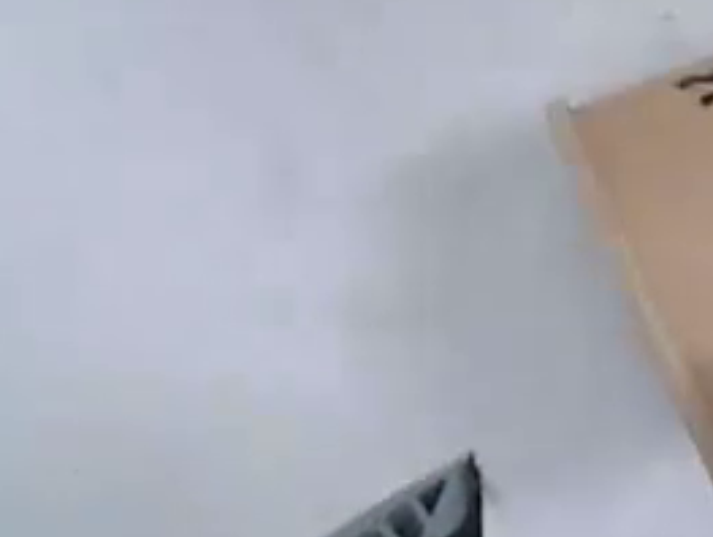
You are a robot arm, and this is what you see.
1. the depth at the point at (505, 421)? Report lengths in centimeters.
21.9
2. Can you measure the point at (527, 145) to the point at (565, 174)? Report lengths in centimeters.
0.8
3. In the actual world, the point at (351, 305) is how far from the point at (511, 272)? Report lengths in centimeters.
2.8
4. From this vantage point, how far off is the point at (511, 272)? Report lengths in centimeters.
20.7
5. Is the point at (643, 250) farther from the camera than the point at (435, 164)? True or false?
false
